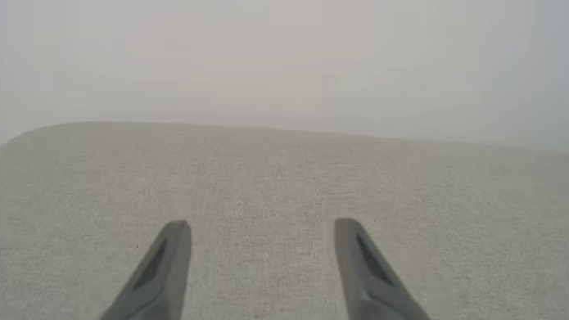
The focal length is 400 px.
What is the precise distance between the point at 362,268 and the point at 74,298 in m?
0.23

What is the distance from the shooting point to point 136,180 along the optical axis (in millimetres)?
374

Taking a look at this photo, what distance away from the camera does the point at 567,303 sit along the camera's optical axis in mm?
274

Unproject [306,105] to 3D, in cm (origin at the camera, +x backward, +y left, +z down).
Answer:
(-72.4, -3.8, -9.5)

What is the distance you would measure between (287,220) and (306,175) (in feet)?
0.26

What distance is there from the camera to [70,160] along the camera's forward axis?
0.41 meters

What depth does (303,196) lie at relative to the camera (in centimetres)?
36.1

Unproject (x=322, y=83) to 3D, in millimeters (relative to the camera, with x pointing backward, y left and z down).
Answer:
(-707, -66, -132)

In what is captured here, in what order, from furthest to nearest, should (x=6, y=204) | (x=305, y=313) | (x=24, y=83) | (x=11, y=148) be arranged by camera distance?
(x=24, y=83) > (x=11, y=148) > (x=6, y=204) > (x=305, y=313)

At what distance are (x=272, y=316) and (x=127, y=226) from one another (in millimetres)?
143

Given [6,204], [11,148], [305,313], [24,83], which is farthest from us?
[24,83]

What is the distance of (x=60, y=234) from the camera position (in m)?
0.30

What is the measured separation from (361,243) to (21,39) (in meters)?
0.75

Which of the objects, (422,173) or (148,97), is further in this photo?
(148,97)

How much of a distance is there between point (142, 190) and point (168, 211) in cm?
4.4

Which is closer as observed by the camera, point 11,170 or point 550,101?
point 11,170

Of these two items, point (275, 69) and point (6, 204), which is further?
point (275, 69)

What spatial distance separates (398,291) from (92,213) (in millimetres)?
310

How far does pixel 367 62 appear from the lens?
694 mm

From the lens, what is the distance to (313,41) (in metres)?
0.67

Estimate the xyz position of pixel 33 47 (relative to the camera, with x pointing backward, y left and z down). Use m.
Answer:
(-0.659, 0.416, -0.188)

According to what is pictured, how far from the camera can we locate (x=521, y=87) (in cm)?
72.4

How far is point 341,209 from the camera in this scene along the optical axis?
34.7 cm
